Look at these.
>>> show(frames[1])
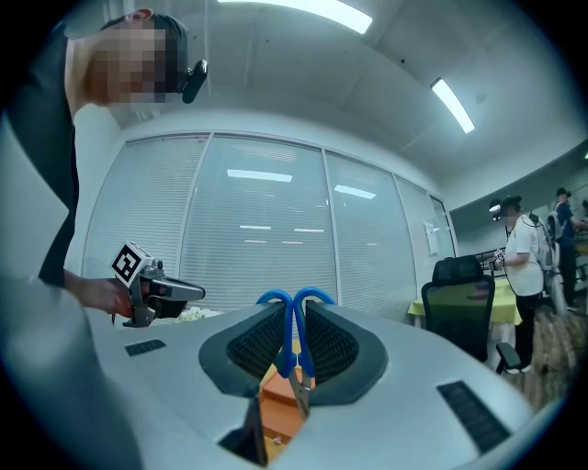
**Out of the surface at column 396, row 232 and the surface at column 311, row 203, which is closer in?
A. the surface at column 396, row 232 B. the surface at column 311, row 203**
B

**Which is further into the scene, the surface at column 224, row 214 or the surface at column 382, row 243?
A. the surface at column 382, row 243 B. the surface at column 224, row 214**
A

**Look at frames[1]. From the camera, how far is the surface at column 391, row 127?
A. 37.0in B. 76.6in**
B

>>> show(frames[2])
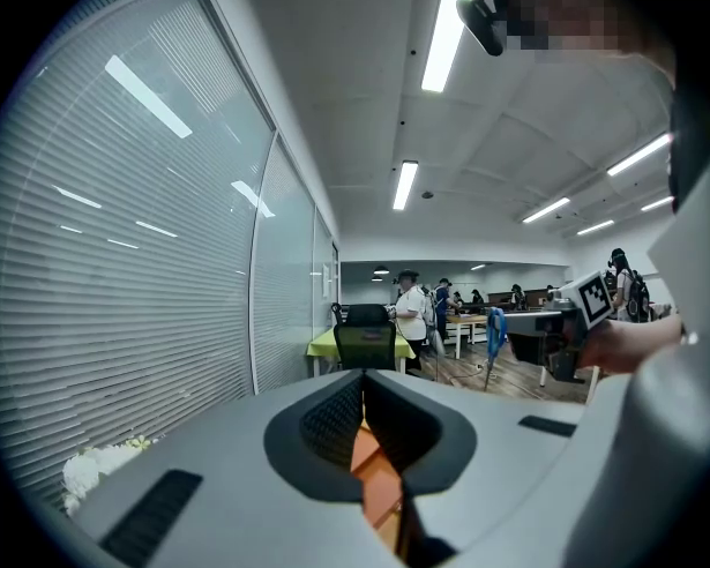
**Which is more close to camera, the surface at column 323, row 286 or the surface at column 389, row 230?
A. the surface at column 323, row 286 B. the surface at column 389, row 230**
A

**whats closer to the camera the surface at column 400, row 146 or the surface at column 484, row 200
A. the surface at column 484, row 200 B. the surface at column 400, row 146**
B

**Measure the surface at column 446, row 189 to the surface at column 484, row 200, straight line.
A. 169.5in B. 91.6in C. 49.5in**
C

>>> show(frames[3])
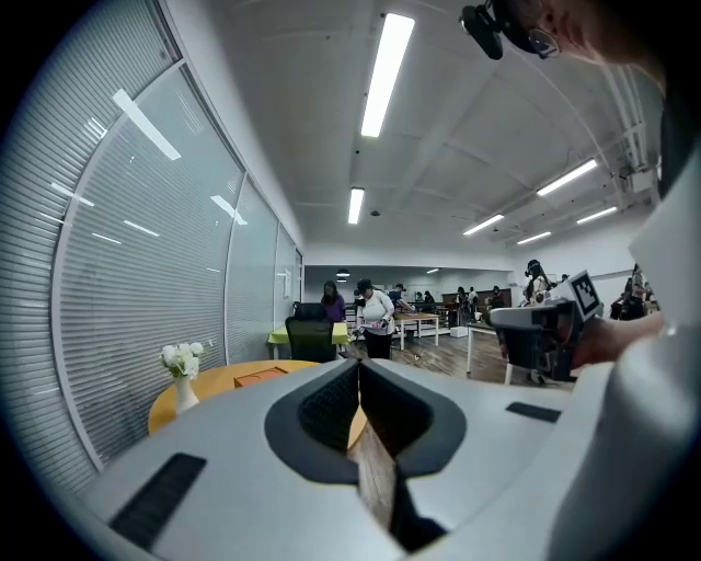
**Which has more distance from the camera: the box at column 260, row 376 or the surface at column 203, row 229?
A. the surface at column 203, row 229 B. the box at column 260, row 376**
A

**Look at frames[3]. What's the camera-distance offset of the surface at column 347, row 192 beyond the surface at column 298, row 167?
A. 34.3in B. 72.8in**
A

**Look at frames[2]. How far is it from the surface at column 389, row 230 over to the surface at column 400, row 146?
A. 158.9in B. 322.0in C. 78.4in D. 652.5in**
C

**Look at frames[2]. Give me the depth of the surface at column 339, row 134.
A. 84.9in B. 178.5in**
A

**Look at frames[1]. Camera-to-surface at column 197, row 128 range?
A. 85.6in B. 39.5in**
B

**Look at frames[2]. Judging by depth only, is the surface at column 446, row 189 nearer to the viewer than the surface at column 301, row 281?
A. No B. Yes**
A

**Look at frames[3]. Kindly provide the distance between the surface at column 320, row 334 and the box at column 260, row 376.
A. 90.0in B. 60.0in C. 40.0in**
C

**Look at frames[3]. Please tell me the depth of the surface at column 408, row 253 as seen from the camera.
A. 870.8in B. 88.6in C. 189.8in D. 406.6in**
C

